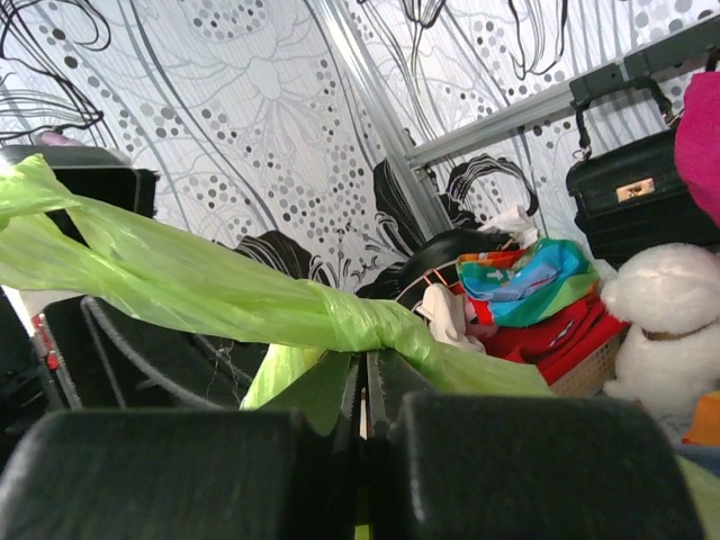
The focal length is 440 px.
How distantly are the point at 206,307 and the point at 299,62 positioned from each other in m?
0.762

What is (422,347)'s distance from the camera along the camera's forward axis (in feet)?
0.397

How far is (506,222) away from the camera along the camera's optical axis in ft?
2.516

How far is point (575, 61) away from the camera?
56.2 cm

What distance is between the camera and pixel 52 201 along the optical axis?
130 mm

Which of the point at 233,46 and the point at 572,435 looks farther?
the point at 233,46

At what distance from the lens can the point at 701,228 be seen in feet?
1.626

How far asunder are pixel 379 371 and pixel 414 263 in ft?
2.244

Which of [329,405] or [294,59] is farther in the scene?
[294,59]

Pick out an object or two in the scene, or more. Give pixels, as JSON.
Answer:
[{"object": "handle strip", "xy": [169, 282]}]

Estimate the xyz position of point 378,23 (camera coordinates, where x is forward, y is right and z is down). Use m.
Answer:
(0.749, 0.029, -0.437)

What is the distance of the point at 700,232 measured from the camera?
499 millimetres

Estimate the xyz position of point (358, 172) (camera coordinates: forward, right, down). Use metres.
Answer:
(0.843, -0.007, -0.199)

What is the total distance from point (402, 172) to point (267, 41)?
34.2 cm

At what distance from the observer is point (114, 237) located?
132 mm

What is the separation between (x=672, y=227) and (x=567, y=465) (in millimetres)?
607

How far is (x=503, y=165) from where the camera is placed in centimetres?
73.3

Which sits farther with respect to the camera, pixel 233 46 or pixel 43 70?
pixel 233 46
